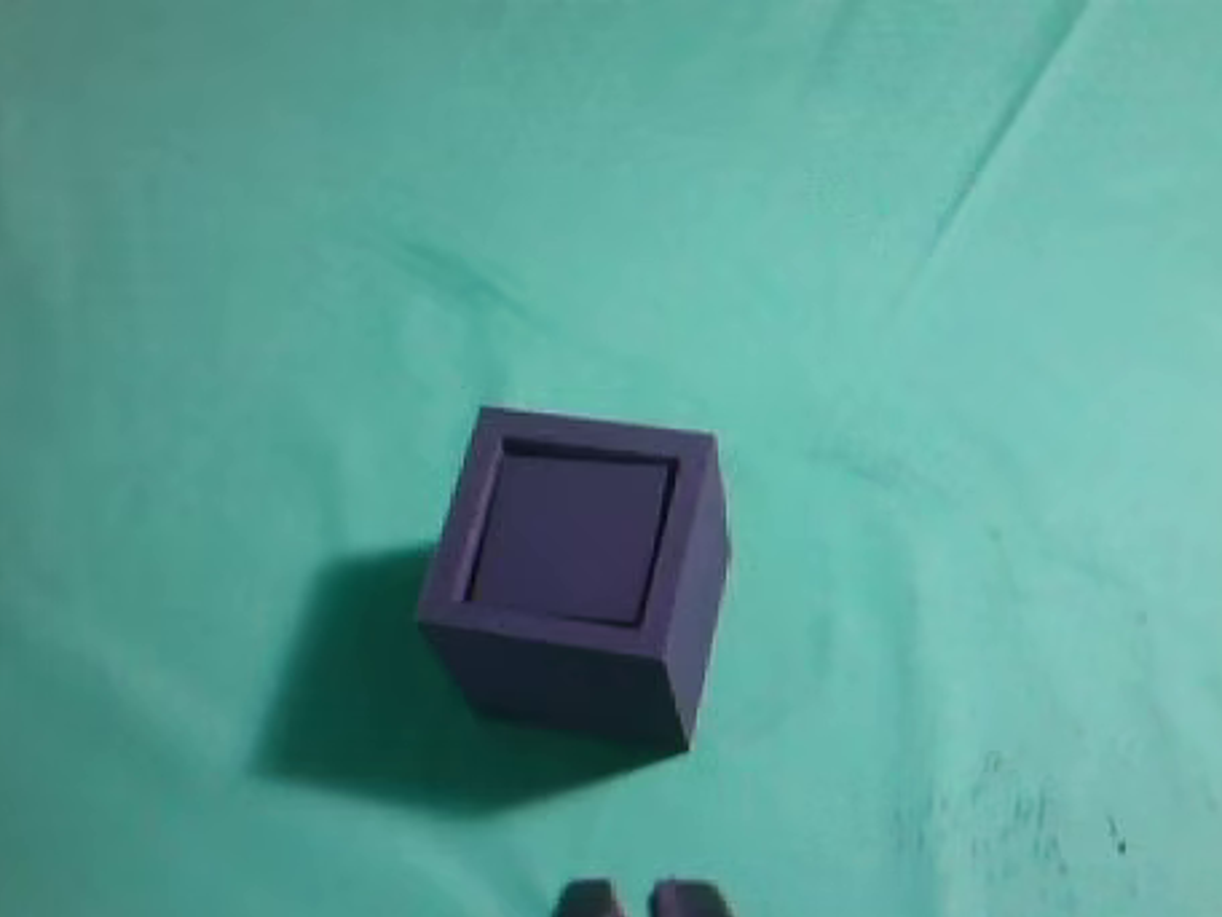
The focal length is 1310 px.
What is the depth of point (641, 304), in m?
0.55
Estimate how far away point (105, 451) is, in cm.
55.2
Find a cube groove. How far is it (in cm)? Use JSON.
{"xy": [564, 537], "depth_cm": 41.1}
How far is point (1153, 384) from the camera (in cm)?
49.9
